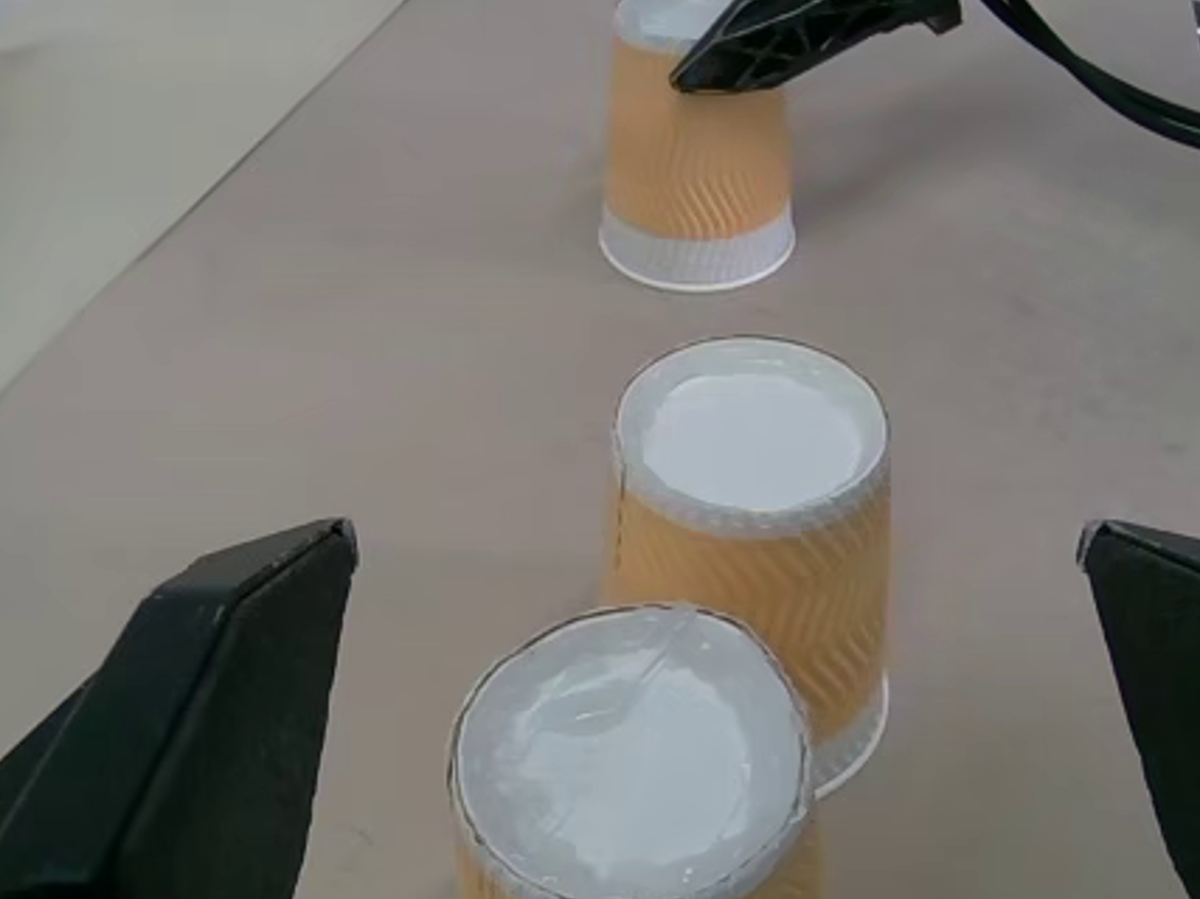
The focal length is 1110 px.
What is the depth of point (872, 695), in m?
0.24
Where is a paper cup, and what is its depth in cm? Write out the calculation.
Pixel: (630, 754)
Edges: (462, 897), (818, 868)
Apparent size = √((818 − 462)² + (897 − 868)²) = 357 px
True size ≈ 5.1 cm
Distance = focal length × true size ÷ apparent size = 1110 × 5.1 ÷ 357 = 15.9 cm
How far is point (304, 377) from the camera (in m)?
0.36
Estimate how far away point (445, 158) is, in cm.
45.5
